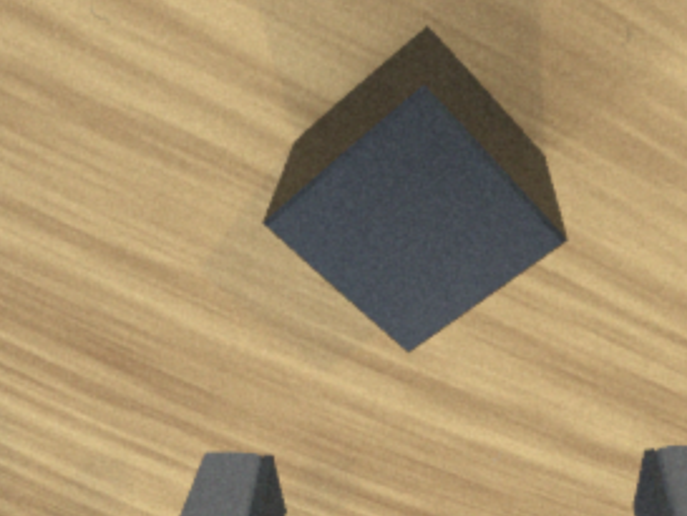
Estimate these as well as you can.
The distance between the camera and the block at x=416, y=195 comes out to 15 centimeters.
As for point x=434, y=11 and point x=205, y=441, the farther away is point x=205, y=441.
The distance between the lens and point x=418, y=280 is 17 centimeters.
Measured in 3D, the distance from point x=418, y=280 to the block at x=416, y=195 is 2 centimeters.
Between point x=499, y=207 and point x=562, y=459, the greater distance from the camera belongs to point x=562, y=459.
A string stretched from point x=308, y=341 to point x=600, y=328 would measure 8 centimeters.
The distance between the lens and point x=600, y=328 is 22 centimeters.
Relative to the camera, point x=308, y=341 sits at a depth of 23 centimeters.
